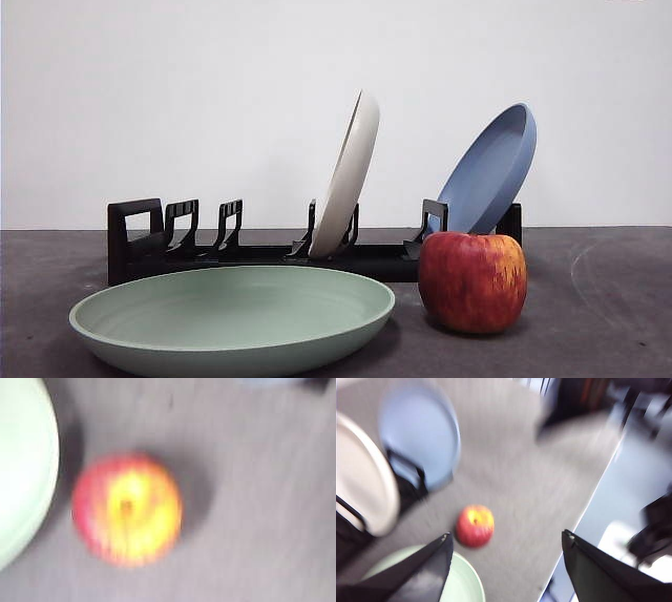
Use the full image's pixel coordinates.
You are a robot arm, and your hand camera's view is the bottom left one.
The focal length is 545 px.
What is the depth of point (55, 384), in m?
0.409
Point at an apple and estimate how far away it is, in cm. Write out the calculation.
Location: (127, 510)
Endpoints: (104, 462), (153, 561)
Apparent span = √((153 - 104)² + (561 - 462)²) = 110 px
True span ≈ 6.9 cm
Depth = focal length × true span / apparent span = 545 × 6.9 / 110 = 34.2 cm
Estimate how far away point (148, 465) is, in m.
0.339
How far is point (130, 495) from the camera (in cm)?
33.6
